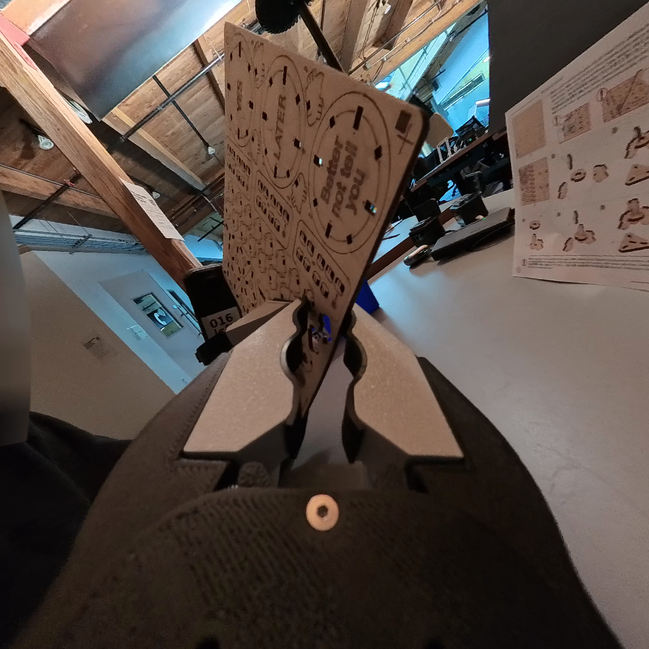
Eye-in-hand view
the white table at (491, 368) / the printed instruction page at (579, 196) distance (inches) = 6
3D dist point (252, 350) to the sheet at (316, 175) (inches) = 3
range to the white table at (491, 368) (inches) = 9
